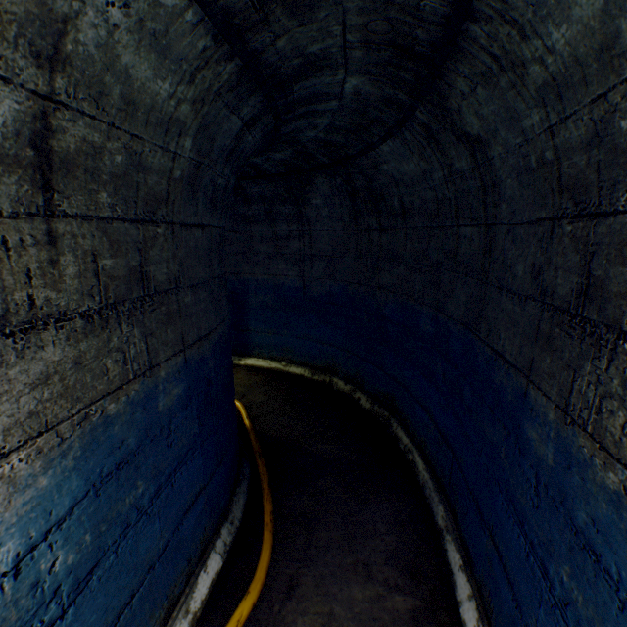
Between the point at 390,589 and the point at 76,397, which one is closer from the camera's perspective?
the point at 76,397

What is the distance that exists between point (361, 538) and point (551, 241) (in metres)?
2.34

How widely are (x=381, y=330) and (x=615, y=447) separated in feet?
9.47

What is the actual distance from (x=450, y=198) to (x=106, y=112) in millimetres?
2085

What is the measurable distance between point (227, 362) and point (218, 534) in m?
1.21

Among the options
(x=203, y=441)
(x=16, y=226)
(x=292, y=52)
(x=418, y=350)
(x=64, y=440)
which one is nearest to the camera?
(x=16, y=226)

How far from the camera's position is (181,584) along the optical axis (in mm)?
1818

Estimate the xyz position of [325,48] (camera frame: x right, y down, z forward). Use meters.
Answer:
(0.06, -1.26, 1.49)

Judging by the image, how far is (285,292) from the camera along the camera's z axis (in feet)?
16.2

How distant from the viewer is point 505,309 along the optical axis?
63.7 inches

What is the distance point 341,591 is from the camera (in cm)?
201

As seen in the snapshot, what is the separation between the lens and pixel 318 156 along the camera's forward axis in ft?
11.1

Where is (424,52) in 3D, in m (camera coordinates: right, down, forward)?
(0.49, -1.16, 1.39)

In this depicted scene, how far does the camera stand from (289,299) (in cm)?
493

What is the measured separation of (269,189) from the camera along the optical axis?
4.37 metres

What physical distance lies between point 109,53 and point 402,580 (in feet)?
9.94

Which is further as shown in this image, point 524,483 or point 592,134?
point 524,483

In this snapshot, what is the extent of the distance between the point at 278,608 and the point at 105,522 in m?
1.32

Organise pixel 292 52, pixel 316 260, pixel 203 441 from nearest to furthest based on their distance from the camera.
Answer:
pixel 292 52 < pixel 203 441 < pixel 316 260

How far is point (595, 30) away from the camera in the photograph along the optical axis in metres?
0.79

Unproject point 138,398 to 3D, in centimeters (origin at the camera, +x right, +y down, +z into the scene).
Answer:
(-79, 38, 141)

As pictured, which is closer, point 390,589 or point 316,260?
point 390,589

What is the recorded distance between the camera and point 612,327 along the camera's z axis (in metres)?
0.91
